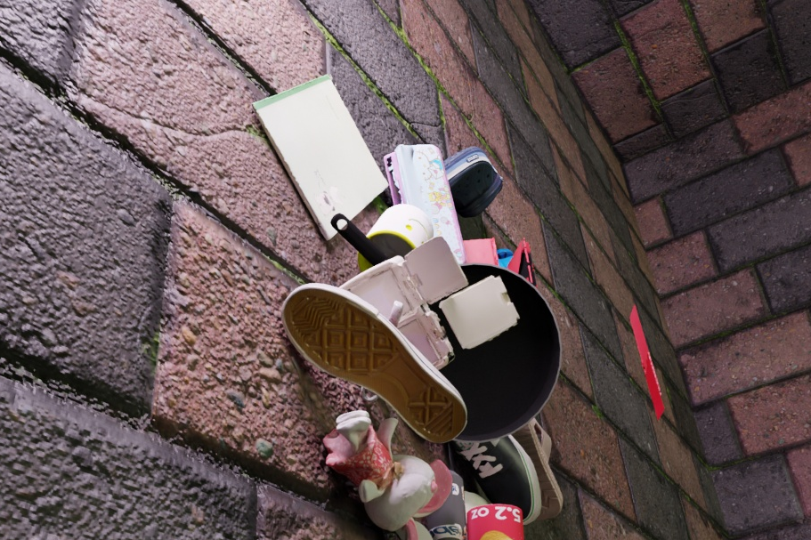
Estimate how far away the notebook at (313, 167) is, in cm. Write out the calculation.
Edge pixels: (289, 89), (356, 216)
Real span across the line of sight ≈ 19.0 cm
Apparent span = sqrt((356 - 289)^2 + (216 - 89)^2) = 144 px
Focal length ≈ 820 px
Depth = focal length * real span / apparent span = 820 * 19.0 / 144 = 108.2 cm
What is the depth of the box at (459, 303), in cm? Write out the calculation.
Edge pixels: (340, 286), (518, 318)
Real span across the line of sight ≈ 20.5 cm
Apparent span = sqrt((518 - 340)^2 + (318 - 286)^2) = 181 px
Depth = focal length * real span / apparent span = 820 * 20.5 / 181 = 92.9 cm
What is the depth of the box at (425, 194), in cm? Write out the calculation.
Edge pixels: (428, 143), (459, 263)
Real span across the line of sight ≈ 18.1 cm
Apparent span = sqrt((459 - 428)^2 + (263 - 143)^2) = 124 px
Depth = focal length * real span / apparent span = 820 * 18.1 / 124 = 119.7 cm
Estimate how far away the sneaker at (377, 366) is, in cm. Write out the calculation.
Edge pixels: (286, 299), (467, 421)
Real span across the line of sight ≈ 23.9 cm
Apparent span = sqrt((467 - 286)^2 + (421 - 299)^2) = 218 px
Depth = focal length * real span / apparent span = 820 * 23.9 / 218 = 89.9 cm
